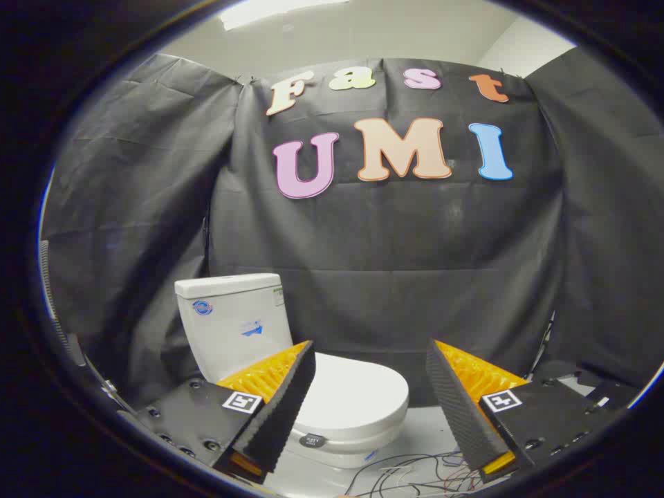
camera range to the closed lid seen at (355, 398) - 374 mm
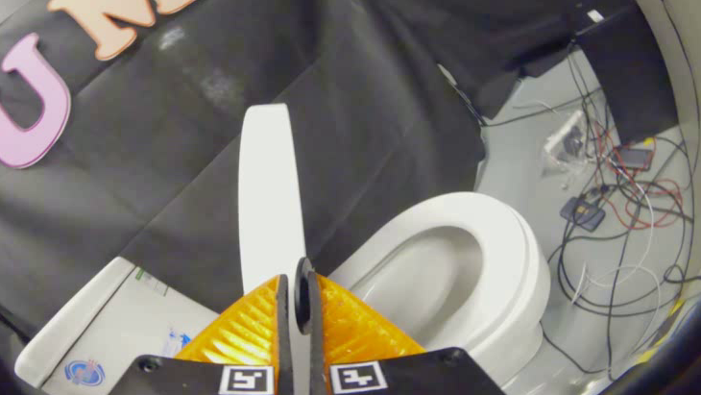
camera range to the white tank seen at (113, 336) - 250 mm
